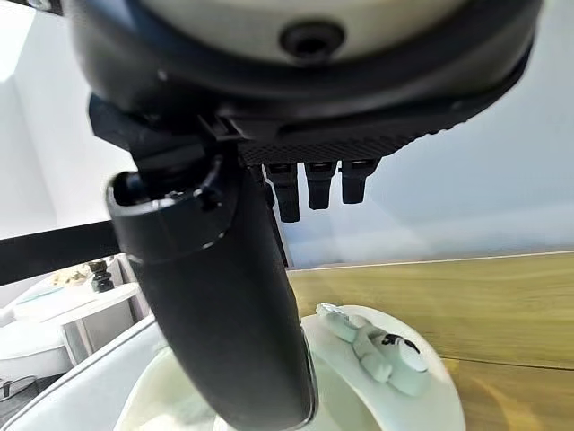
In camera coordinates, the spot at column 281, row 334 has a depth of 6.9 centimetres.
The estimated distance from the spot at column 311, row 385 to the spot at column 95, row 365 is 54.3 centimetres.
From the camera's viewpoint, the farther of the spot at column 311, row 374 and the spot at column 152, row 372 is the spot at column 152, row 372.
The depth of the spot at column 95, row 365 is 46.5 centimetres.
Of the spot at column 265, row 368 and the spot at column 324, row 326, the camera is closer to the spot at column 265, row 368.
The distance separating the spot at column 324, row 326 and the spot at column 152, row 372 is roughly 12.8 centimetres.
